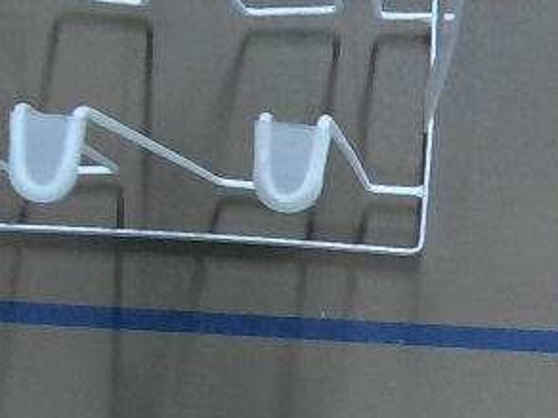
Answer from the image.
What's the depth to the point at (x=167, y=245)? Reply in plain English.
Roughly 40.2 cm.

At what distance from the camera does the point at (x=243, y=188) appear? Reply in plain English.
40.1 cm, roughly.

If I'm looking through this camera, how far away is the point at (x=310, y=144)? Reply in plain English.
Its depth is about 24.3 cm.

